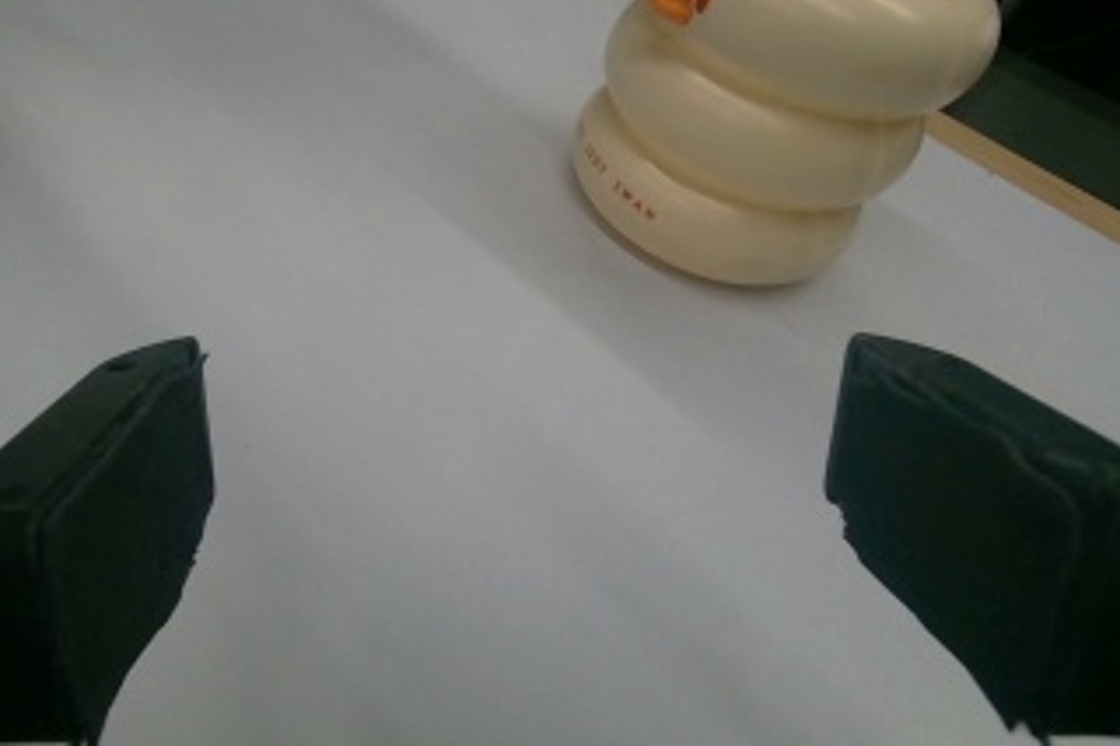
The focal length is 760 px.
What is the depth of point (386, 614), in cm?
15.7
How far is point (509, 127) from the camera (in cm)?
29.6
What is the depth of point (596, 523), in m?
0.183
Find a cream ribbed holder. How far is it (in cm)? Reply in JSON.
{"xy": [806, 33], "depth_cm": 19.1}
